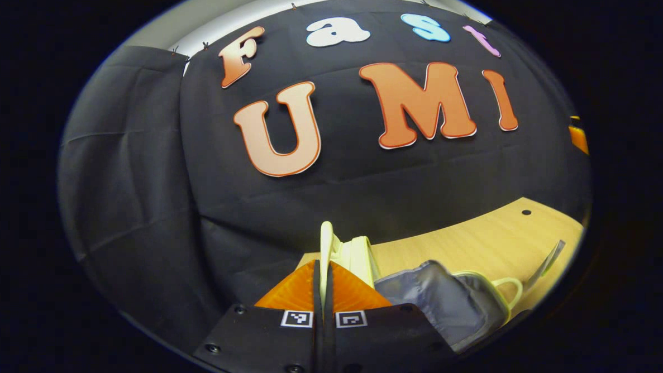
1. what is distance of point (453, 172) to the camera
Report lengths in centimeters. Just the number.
27.5
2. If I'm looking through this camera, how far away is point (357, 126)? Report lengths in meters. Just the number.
0.269
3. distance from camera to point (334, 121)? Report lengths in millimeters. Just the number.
271
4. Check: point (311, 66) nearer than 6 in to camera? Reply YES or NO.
NO.
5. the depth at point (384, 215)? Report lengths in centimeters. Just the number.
32.3
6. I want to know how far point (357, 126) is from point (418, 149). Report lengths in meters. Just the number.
0.109
